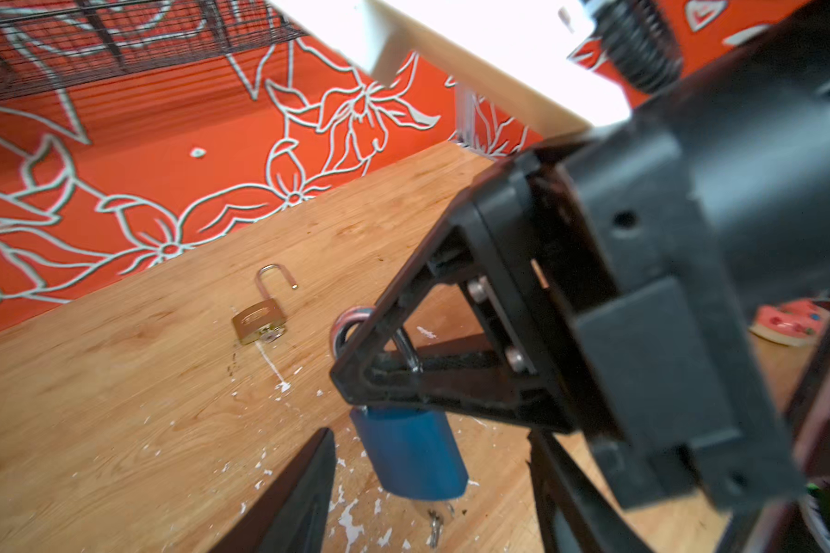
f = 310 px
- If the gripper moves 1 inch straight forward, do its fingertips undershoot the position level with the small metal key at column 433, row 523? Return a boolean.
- True
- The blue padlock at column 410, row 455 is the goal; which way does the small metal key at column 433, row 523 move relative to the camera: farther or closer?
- Closer
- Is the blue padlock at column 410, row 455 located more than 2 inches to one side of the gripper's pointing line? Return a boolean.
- False
